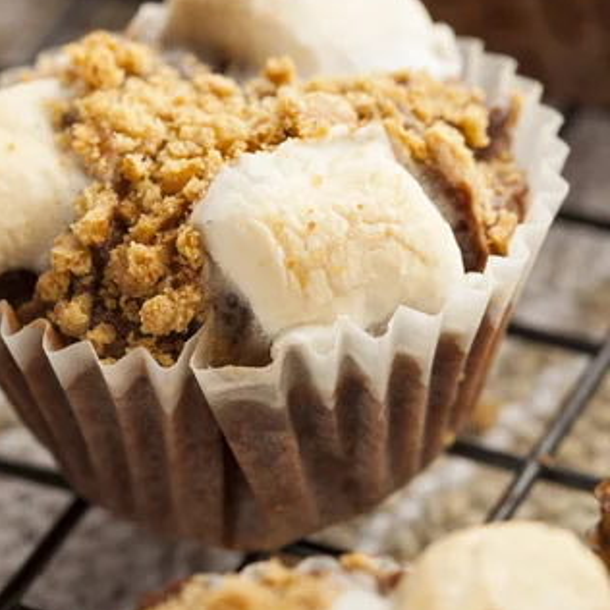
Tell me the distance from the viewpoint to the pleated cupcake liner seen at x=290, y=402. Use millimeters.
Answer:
283 mm
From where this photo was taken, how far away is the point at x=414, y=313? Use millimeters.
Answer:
276 mm
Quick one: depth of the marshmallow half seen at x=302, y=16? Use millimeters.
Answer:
299 mm
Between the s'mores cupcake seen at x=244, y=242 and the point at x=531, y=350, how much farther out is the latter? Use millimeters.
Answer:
62 mm
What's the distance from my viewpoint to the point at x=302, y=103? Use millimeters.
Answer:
287 mm
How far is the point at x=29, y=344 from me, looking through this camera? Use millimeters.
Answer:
285 mm
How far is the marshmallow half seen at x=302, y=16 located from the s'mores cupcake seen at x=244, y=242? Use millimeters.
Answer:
36 mm
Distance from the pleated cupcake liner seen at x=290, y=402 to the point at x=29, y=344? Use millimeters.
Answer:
27 mm
